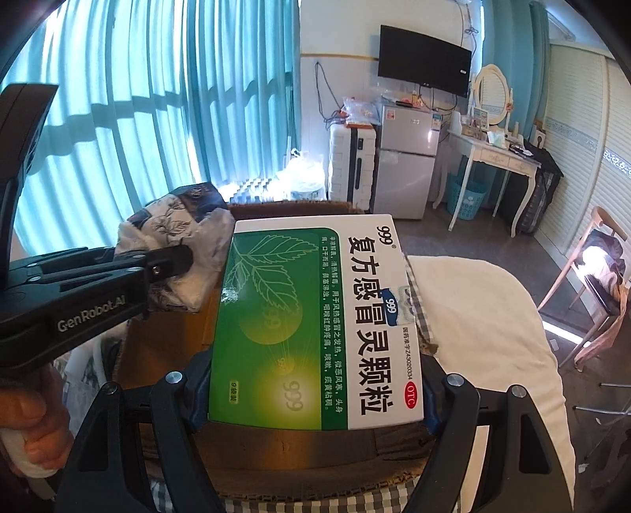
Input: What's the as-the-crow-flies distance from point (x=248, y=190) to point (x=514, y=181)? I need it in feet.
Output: 7.2 ft.
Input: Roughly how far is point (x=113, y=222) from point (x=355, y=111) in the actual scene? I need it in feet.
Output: 5.1 ft.
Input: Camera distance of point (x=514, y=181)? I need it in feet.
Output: 4.9 ft.
